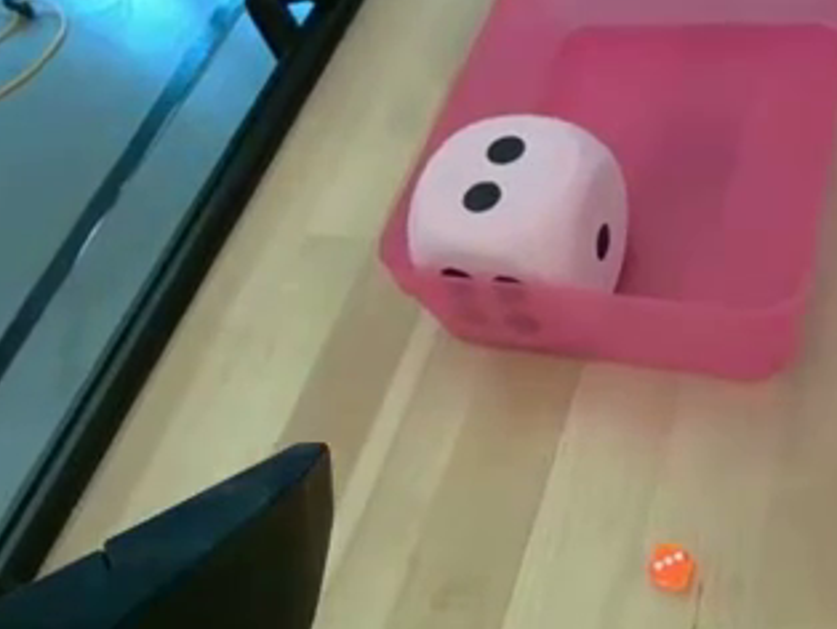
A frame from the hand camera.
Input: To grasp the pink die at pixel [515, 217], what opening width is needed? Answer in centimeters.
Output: 9.4 centimeters or so.
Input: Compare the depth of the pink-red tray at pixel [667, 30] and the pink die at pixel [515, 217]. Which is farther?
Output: My answer is the pink-red tray.
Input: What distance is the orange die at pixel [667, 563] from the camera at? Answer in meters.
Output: That's 0.337 meters.
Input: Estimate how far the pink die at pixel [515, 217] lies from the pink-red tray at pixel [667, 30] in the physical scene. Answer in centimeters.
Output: That's roughly 22.0 centimeters.
